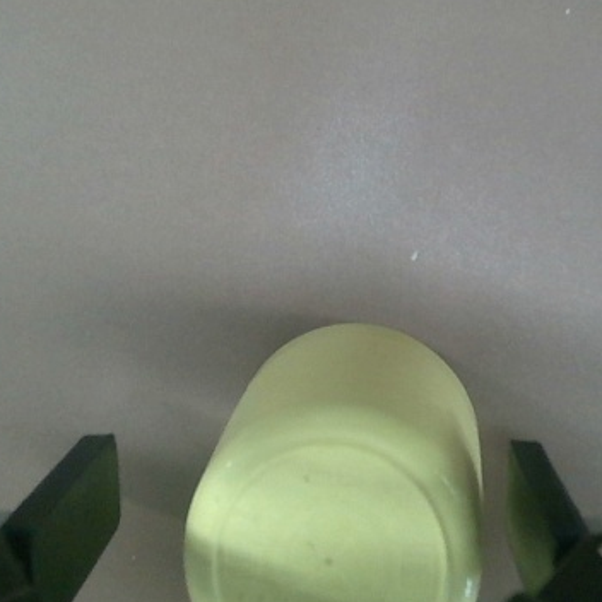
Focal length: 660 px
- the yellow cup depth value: 12 cm
